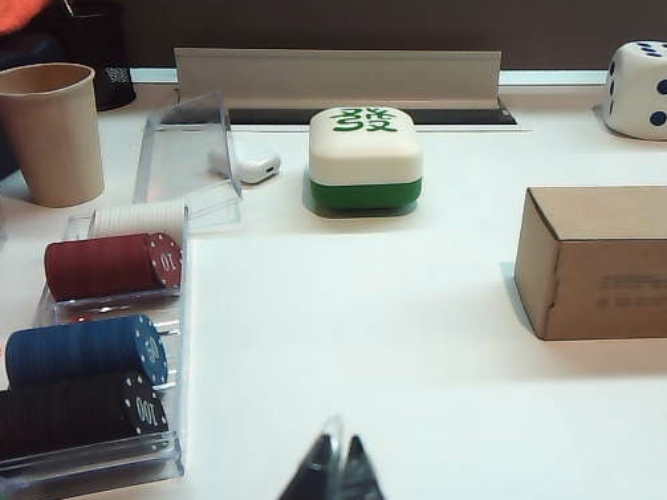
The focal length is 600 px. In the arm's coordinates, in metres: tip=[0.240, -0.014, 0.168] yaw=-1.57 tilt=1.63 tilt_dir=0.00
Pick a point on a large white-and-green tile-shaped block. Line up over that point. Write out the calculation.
Large white-and-green tile-shaped block: pixel (365, 158)
Going straight down, the gripper lands: below the picture
Gap right in the picture ≈ -0.019 m
Gap up in the picture ≈ 0.341 m
Picture right, in the arm's axes = (cos(yaw), sin(yaw)) = (cos(-1.57), sin(-1.57)) = (0.001, -1.000)
Picture up, in the arm's axes = (-sin(yaw), cos(yaw)) = (1.000, 0.001)
Move = gap right × picture right + gap up × picture up = -0.019 × (0.001, -1.000) + 0.341 × (1.000, 0.001) = (0.341, 0.019) m
New position = tip + move = (0.240, -0.014) + (0.341, 0.019) = (0.581, 0.005) m
Distance to move = √(0.341² + 0.019²) = 0.342 m
Already lined up (within 0.02 m)? 0.342 ≥ 0.02, so no
